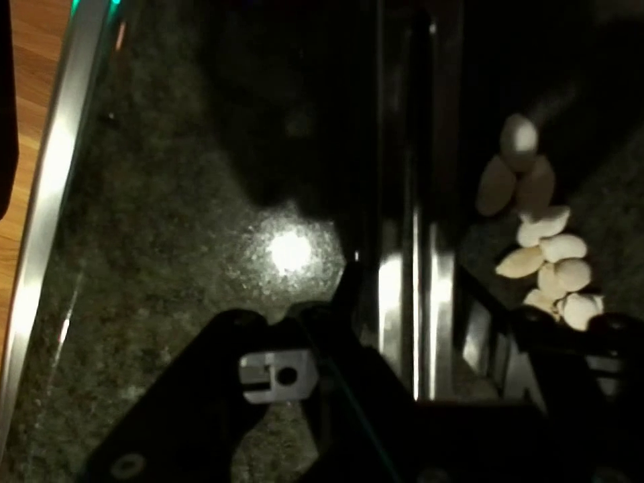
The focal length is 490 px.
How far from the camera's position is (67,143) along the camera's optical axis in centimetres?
20.2

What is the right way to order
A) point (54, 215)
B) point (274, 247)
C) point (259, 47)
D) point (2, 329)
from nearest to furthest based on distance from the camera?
1. point (259, 47)
2. point (274, 247)
3. point (54, 215)
4. point (2, 329)

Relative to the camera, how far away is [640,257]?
186mm

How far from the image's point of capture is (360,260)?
0.18 metres

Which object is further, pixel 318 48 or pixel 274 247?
pixel 274 247

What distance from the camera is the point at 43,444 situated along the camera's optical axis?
8.84 inches

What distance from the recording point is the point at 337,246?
0.597ft

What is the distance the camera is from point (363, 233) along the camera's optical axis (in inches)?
6.51

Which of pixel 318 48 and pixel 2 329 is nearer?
pixel 318 48

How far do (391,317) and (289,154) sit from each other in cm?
6.4

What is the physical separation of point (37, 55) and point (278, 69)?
1101 millimetres

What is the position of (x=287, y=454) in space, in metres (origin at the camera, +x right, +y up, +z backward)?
(-0.016, -0.100, -0.231)

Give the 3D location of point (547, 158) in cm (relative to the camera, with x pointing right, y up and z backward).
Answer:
(7.6, 2.8, -16.8)

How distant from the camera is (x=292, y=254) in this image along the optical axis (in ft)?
0.60

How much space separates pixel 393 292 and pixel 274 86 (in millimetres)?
77

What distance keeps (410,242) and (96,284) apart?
4.71 inches

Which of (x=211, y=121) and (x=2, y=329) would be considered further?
(x=2, y=329)

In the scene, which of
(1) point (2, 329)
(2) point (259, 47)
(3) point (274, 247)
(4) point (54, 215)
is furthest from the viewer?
(1) point (2, 329)

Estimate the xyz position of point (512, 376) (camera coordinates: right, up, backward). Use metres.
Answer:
(0.051, -0.036, -0.133)

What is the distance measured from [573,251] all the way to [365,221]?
0.08 metres

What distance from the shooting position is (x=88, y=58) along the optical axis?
15.6 cm

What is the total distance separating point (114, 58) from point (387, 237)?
0.334 ft

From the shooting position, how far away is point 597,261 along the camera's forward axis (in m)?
0.19
